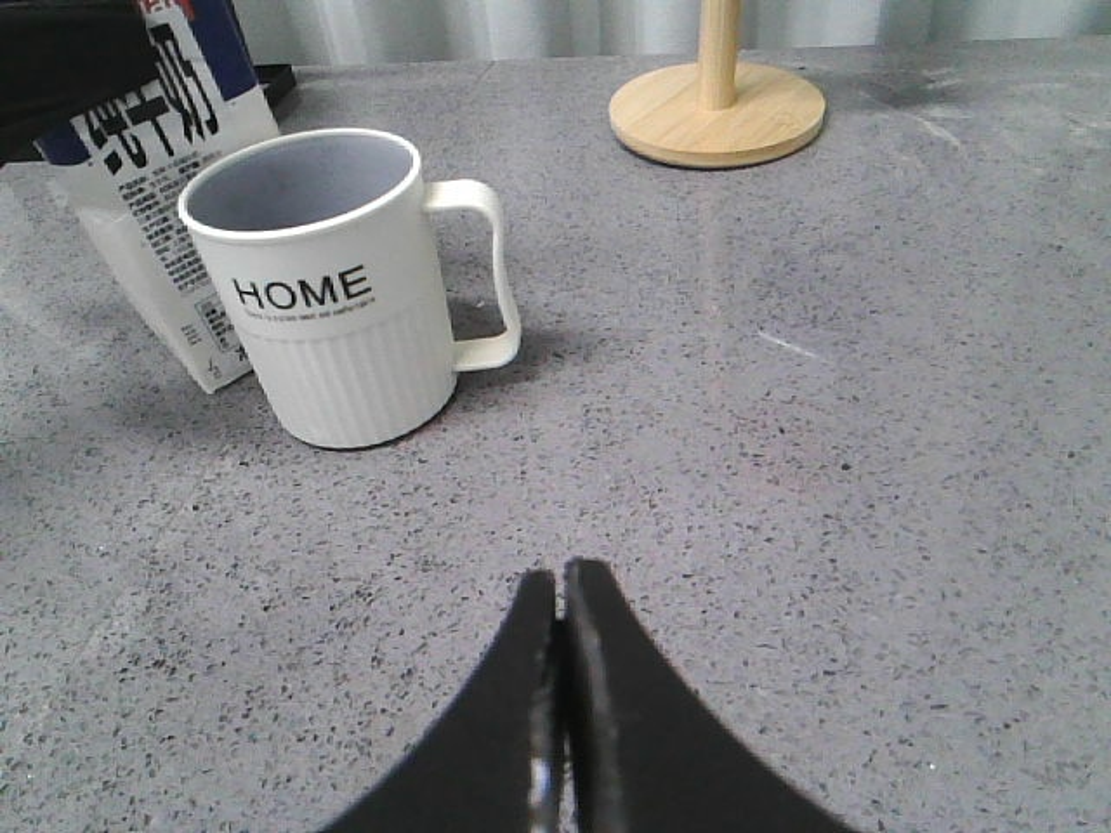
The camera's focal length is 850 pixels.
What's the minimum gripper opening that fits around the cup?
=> 0.102m.
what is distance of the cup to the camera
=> 0.268m.
